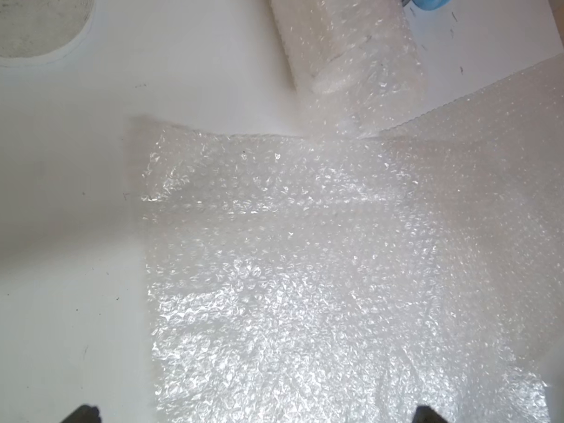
Question: If this photo were turned upside down, would the bubble-wrap tube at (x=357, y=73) show up to the right or left of the tape roll?
Answer: Left.

Question: Going to the tape roll and then back again, does the gripper move leftward first, in the camera's view?
Answer: Yes.

Question: Could a small leftward step, from the camera's view, help line the gripper up with the bubble-wrap tube?
Answer: No.

